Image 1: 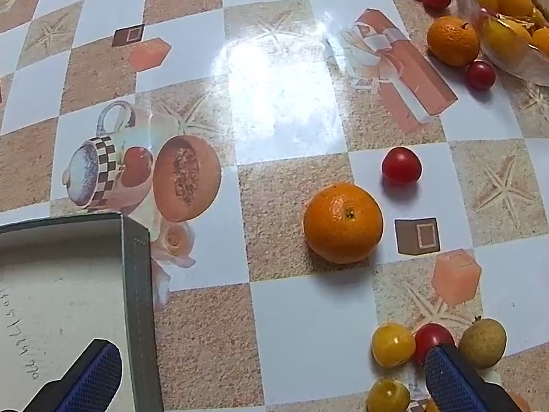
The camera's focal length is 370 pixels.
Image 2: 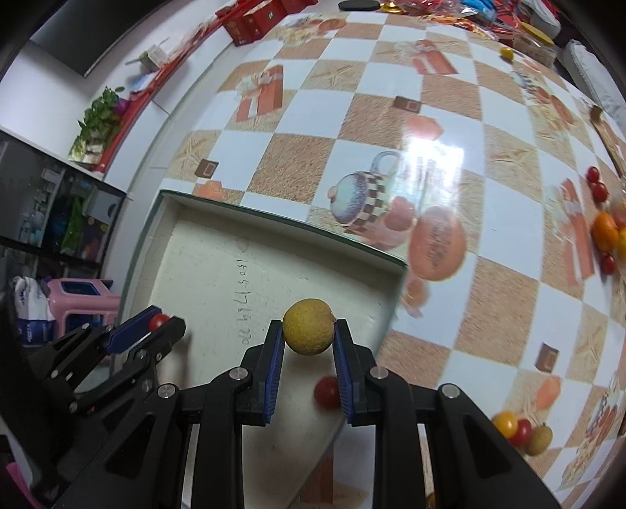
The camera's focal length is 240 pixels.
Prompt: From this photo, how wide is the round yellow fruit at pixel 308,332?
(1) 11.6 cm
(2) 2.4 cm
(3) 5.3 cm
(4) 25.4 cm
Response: 2

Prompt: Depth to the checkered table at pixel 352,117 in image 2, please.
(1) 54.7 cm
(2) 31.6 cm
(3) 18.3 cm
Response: 3

